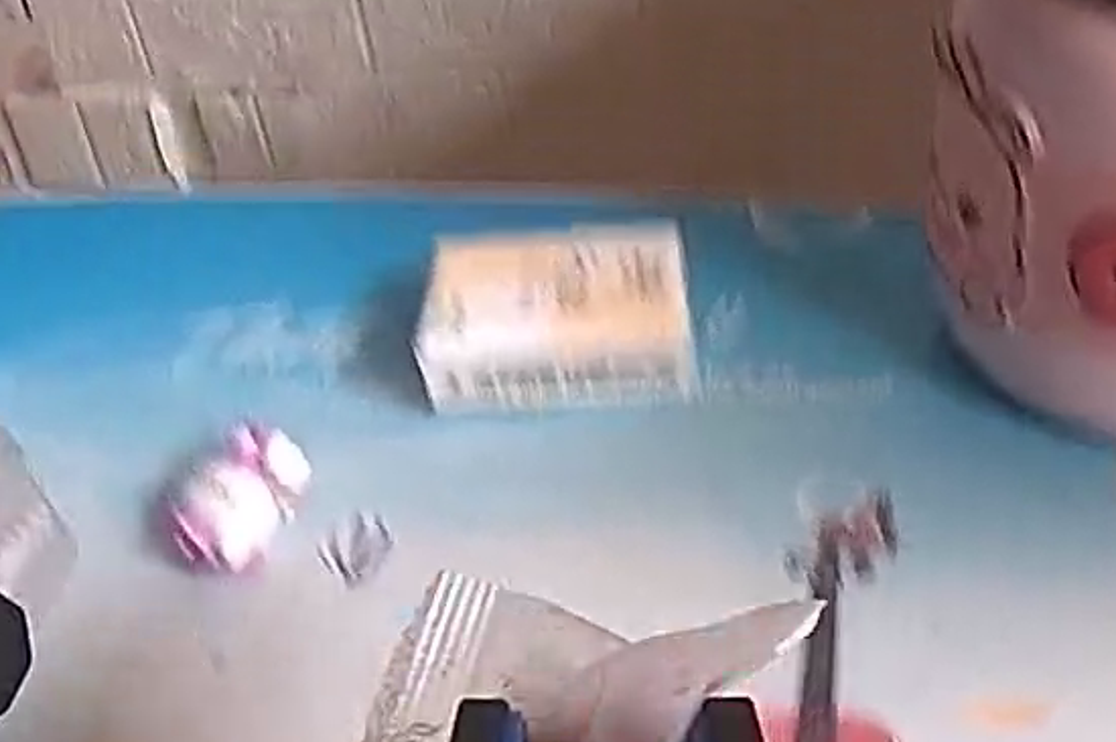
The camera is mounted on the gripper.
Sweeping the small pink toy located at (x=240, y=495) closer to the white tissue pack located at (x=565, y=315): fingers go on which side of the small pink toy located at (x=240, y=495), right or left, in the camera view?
left

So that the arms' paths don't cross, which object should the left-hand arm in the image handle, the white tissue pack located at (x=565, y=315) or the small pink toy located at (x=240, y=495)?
the small pink toy

